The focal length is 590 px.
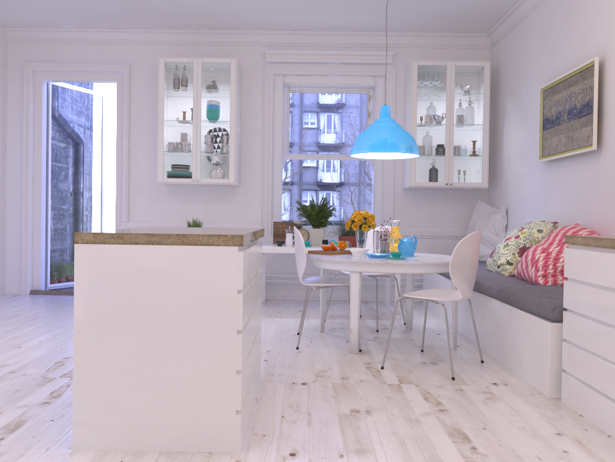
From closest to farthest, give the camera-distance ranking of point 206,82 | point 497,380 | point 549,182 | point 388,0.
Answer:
point 497,380 < point 549,182 < point 388,0 < point 206,82

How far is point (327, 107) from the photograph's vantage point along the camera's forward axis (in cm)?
666

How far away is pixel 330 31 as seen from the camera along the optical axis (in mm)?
6414

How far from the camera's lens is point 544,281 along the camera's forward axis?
3814mm

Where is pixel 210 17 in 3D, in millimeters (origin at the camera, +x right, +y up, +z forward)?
(-992, 2182, 6025)

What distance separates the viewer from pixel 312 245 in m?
5.98

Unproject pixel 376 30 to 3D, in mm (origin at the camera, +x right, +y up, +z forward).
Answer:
(742, 2163, 6379)

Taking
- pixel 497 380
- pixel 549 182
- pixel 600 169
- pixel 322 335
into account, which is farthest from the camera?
pixel 549 182

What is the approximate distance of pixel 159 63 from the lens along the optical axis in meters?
6.10

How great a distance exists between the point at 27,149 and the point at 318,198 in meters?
4.72

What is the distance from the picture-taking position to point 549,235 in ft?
13.6

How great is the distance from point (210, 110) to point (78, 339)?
4.18 m

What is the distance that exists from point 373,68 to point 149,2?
244cm

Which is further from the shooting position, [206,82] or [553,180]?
[206,82]

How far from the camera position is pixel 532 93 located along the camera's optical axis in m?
5.31

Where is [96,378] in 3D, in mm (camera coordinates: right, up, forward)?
(-817, -571, 2288)

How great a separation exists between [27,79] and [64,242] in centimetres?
190

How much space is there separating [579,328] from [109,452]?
217cm

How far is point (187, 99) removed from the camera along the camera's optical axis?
6.11 metres

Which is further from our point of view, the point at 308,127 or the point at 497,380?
the point at 308,127

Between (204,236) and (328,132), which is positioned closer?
(204,236)

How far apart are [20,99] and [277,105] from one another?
2848 millimetres

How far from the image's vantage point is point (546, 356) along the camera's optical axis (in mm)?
3113
